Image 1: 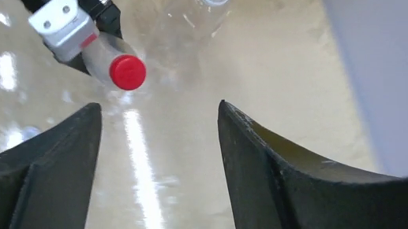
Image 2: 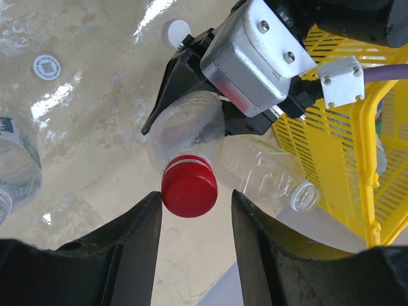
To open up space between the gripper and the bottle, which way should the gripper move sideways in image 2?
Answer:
right
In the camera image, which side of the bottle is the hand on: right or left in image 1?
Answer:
right
